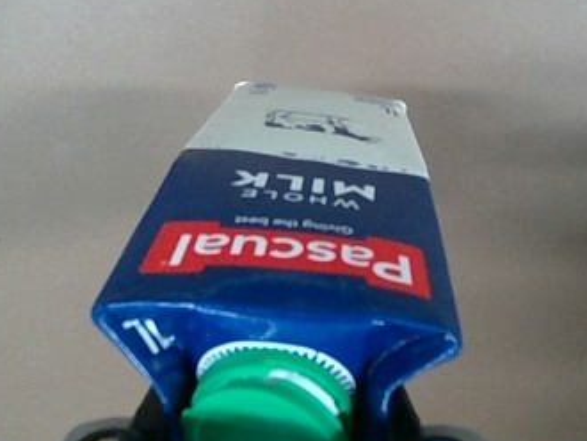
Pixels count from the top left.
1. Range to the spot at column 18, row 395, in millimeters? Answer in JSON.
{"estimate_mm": 557}
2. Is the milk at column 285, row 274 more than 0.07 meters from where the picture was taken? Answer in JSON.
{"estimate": true}
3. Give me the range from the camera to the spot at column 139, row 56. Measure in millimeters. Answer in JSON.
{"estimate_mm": 480}
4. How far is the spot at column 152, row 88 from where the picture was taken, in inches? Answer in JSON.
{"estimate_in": 19.1}
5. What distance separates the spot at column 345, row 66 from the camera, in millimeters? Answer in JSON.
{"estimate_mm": 478}
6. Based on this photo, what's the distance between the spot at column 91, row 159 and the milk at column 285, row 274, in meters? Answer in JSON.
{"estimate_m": 0.400}
